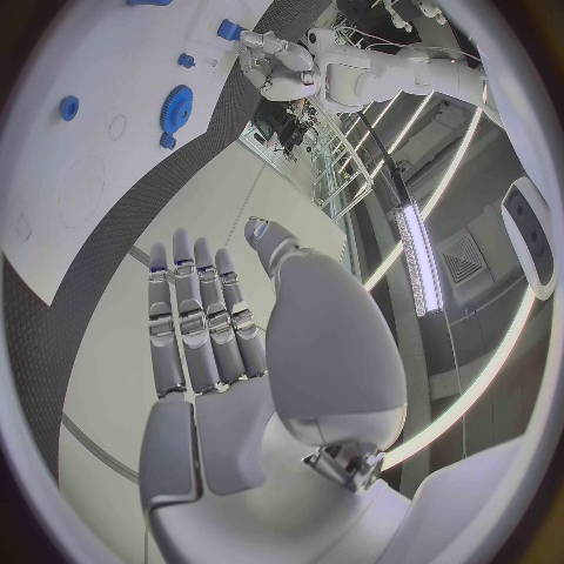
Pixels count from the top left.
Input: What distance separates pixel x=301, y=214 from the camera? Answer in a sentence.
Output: From where the picture was taken, pixel x=301, y=214 is about 1.48 meters away.
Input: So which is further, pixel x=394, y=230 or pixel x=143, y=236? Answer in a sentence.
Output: In this photo, of pixel x=394, y=230 and pixel x=143, y=236, the more distant one is pixel x=394, y=230.
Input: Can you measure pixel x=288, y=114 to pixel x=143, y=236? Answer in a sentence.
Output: The 3D distance between pixel x=288, y=114 and pixel x=143, y=236 comes to 1.87 meters.
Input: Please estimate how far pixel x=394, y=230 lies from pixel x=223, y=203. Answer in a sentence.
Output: The direct distance between pixel x=394, y=230 and pixel x=223, y=203 works out to 2.60 meters.
